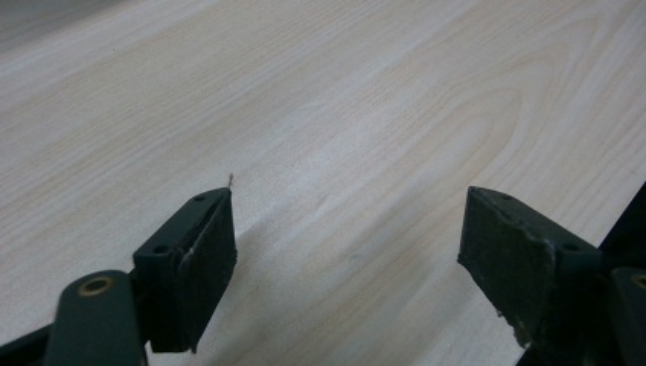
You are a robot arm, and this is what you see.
- Looking at this photo, what's the depth of point [567, 110], in inches?
- Roughly 5.9 in.
- Depth of point [314, 95] from the viewer, in inches?
- Roughly 5.6 in.
- What is the depth value of point [585, 234], in inches?
- Roughly 4.7 in.
- Please tell me whether point [287, 351] or point [57, 51] is farther from the camera.
- Point [57, 51].
- Point [299, 339] to point [567, 110], how far, in inches?
- Roughly 6.0 in.
- So how far is point [287, 351] from point [314, 95], in inches?
- Roughly 3.9 in.
